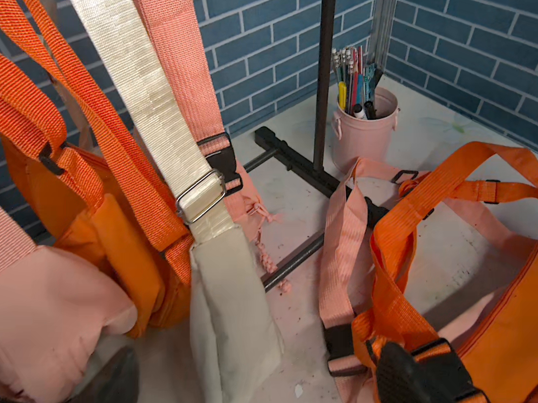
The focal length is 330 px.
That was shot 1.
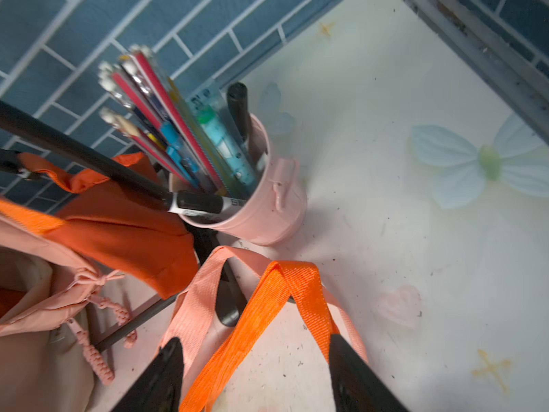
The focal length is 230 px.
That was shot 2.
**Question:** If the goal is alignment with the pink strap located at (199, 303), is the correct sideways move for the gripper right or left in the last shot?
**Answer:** Left.

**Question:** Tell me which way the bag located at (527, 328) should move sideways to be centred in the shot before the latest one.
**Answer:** Left.

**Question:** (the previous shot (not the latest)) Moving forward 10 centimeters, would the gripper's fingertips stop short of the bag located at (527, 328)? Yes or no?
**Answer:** Yes.

